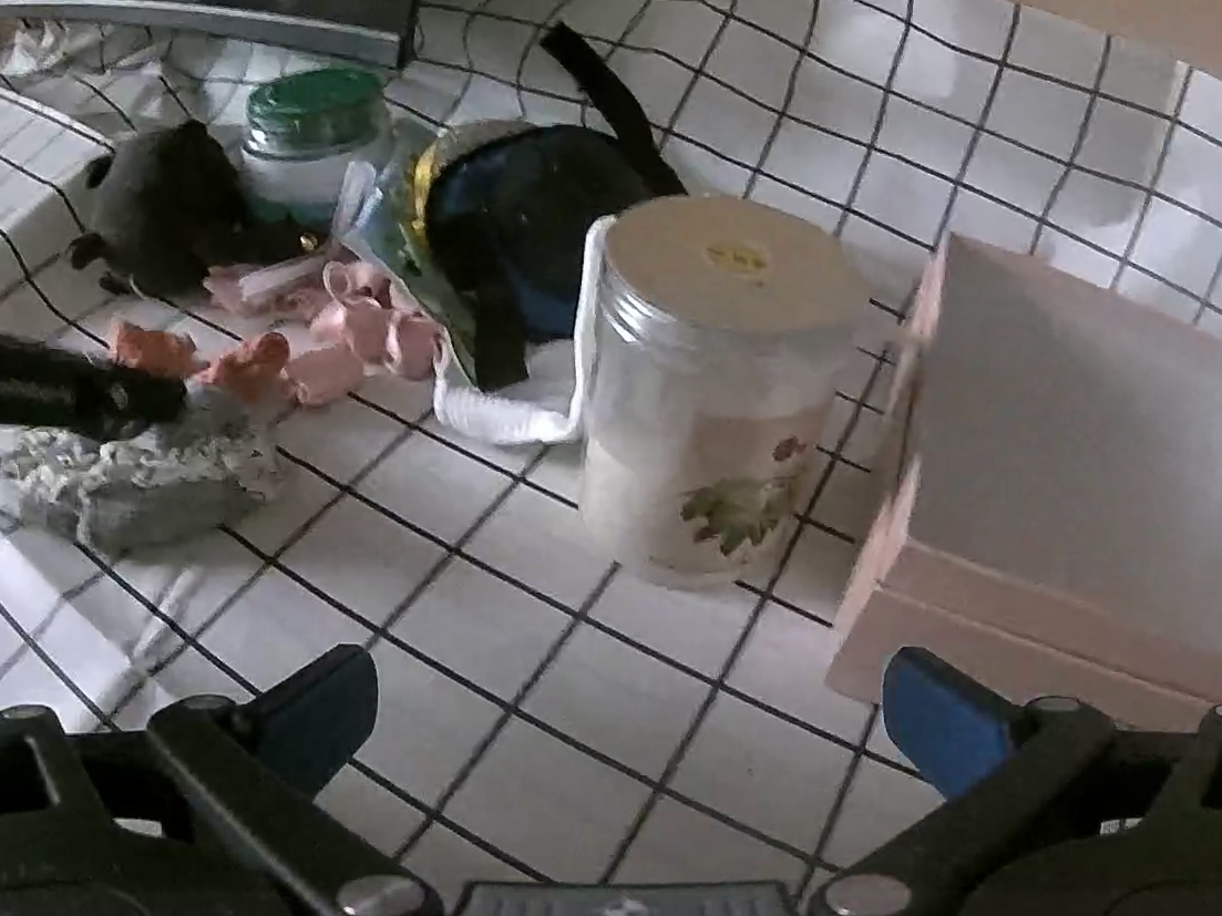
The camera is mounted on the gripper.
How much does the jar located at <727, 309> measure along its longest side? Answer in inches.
4.7

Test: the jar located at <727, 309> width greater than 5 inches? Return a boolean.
False

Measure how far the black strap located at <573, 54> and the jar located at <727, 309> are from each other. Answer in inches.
9.8

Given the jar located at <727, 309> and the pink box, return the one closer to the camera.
jar

